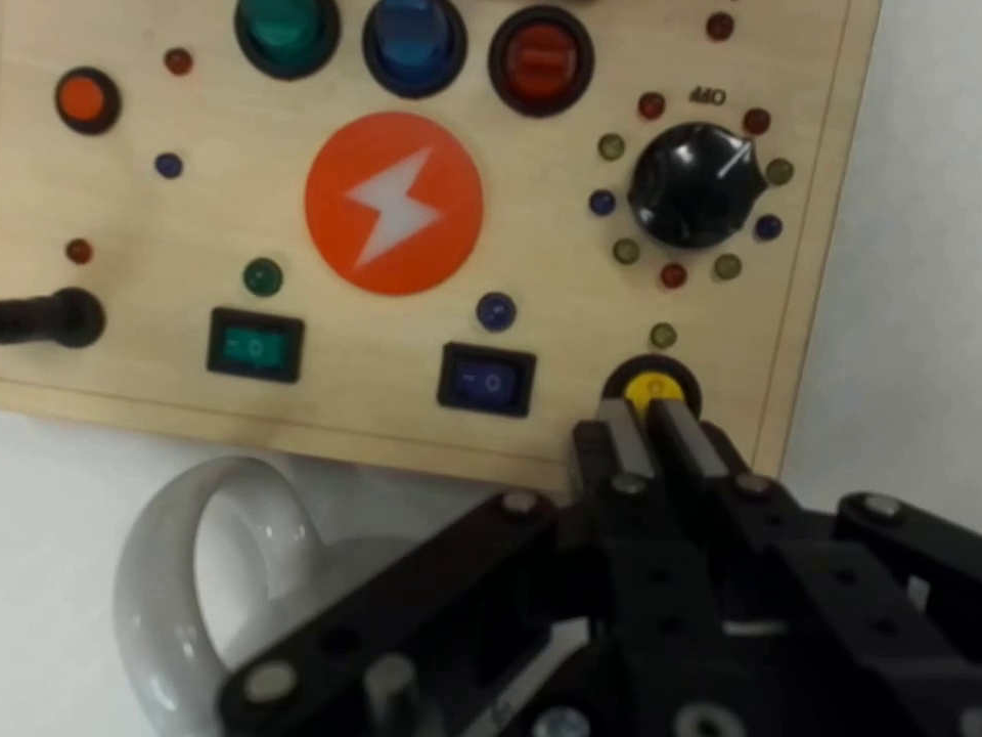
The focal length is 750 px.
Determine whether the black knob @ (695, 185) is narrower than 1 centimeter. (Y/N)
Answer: N
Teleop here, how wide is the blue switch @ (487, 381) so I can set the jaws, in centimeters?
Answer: 2.1 centimeters
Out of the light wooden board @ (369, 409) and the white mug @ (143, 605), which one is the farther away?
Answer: The light wooden board
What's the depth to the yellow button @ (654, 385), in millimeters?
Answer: 170 millimeters
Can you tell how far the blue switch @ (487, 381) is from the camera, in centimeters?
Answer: 17.1 centimeters
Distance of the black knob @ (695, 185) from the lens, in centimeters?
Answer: 15.4 centimeters
